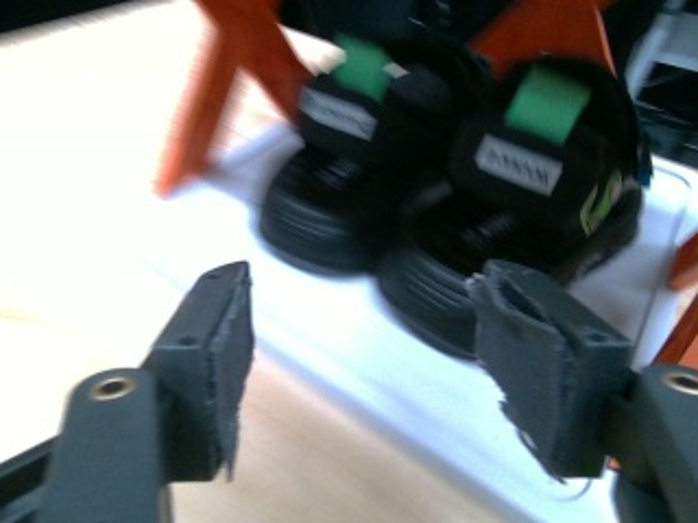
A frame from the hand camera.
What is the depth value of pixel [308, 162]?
229 millimeters

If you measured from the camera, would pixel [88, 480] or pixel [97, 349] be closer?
Pixel [88, 480]

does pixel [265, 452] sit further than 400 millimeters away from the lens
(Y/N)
N

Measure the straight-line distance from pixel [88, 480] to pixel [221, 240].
188 millimeters

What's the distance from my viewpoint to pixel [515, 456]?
161 millimeters

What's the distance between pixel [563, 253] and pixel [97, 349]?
193 millimeters

